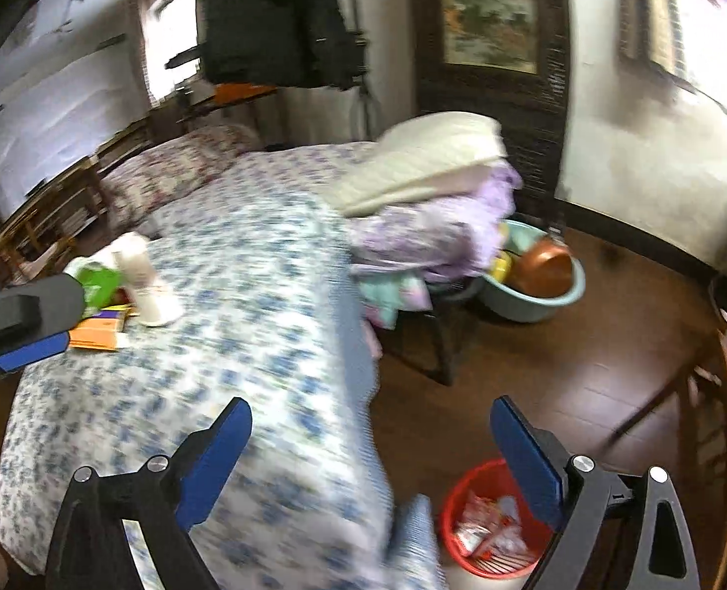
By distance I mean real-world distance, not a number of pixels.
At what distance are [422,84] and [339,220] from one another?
2.762 ft

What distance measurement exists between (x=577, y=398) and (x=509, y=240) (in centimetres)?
50.7

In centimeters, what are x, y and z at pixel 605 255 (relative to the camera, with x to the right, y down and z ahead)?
(105.2, -19.5, 102.4)

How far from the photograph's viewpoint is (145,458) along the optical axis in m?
0.154

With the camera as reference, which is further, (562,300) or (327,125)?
(327,125)

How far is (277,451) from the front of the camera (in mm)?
159

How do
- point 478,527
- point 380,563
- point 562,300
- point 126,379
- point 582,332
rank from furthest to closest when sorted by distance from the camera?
point 582,332 > point 562,300 > point 478,527 > point 126,379 > point 380,563

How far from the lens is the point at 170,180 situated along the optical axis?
1.088 metres

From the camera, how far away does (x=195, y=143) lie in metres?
1.220

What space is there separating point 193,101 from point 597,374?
8.274 feet

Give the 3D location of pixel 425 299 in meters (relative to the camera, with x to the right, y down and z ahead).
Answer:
(0.109, 0.007, 0.535)

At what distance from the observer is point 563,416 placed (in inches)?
23.57

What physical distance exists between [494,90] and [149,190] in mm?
1401

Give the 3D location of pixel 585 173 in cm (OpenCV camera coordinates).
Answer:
(96.2, -55.4, 100.9)

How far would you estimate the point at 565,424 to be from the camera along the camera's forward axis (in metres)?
0.582

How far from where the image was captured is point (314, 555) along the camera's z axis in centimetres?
11.4

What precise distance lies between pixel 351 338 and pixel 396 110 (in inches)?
46.71

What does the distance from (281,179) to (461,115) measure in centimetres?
67.0

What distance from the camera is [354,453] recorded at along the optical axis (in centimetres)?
17.9

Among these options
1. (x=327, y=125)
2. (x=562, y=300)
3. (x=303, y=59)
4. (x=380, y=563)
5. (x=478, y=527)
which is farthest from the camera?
(x=327, y=125)

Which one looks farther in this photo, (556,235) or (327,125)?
(327,125)

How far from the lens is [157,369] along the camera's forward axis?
0.702ft
